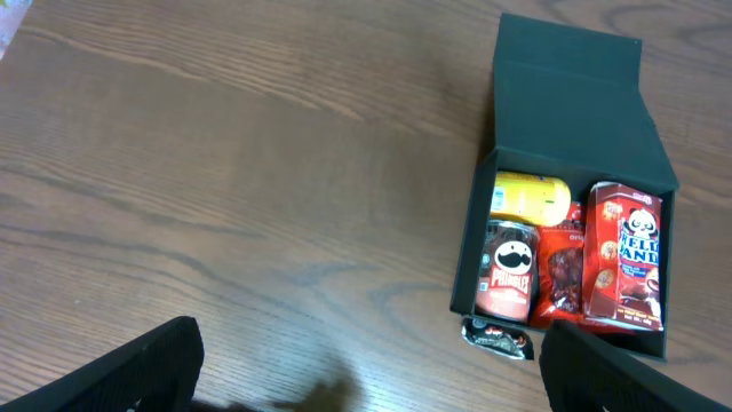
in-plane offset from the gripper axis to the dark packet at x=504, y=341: right 156 mm and down 251 mm
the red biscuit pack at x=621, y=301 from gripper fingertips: 369 mm
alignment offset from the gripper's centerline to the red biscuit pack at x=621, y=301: right 249 mm and down 171 mm
